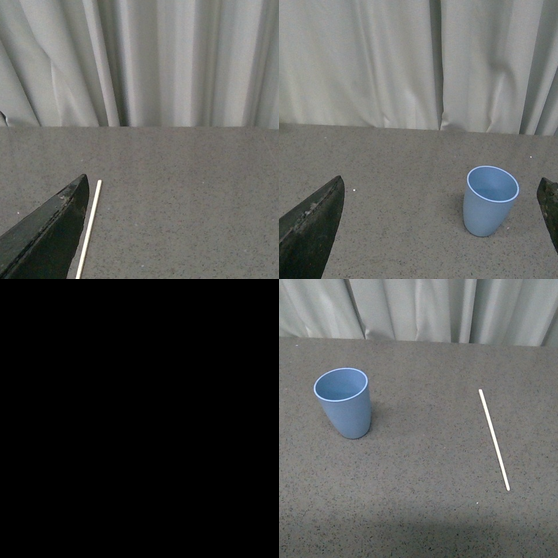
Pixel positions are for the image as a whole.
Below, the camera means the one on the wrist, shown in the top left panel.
Q: What is the depth gap between the gripper fingertips and the chopstick at 88,228, along the approach direction only? (in cm)
A: 19.7 cm
Q: The chopstick at 88,228 is on the left or the right of the end effector?
A: left
